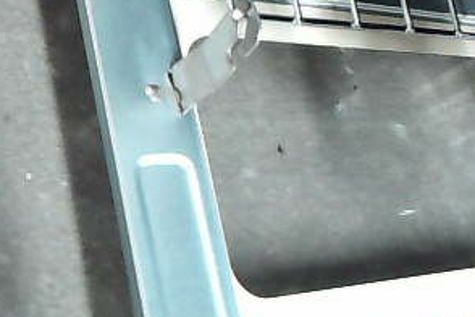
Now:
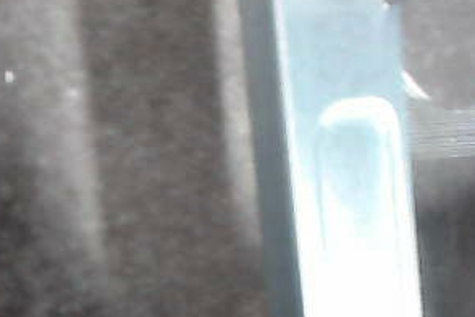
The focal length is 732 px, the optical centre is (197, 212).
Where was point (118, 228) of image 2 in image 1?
[91, 250]
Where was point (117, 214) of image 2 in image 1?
[90, 242]
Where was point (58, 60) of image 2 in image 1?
[55, 169]
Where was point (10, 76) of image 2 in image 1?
[29, 176]
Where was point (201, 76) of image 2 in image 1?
hidden
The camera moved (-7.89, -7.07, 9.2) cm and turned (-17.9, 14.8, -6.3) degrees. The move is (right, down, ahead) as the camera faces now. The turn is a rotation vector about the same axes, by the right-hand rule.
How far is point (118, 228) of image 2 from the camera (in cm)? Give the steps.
In image 1: (91, 250)
Lens distortion: small
Corrected for the turn = (91, 250) rotated by (17.9, -14.8, 6.3) degrees = (-114, -15)
Parallax in y = -15 - 228 = -243 px
Pixels from centre = -15 - 212 = -227 px
Depth = (focal length * move down - pixels from centre * move ahead) / parallax = (732 * (-7.07) - (-227) * 9.2) / (-243) = (-5175.24 - (-2088.4)) / (-243) = -3086.84 / (-243) = 12.7 cm
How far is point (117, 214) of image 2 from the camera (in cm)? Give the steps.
In image 1: (90, 242)
Lens distortion: small
Corrected for the turn = (90, 242) rotated by (17.9, -14.8, 6.3) degrees = (-115, -25)
Parallax in y = -25 - 214 = -239 px
Pixels from centre = -25 - 212 = -237 px
Depth = (focal length * move down - pixels from centre * move ahead) / parallax = (732 * (-7.07) - (-237) * 9.2) / (-239) = (-5175.24 - (-2180.4)) / (-239) = -2994.84 / (-239) = 12.5 cm
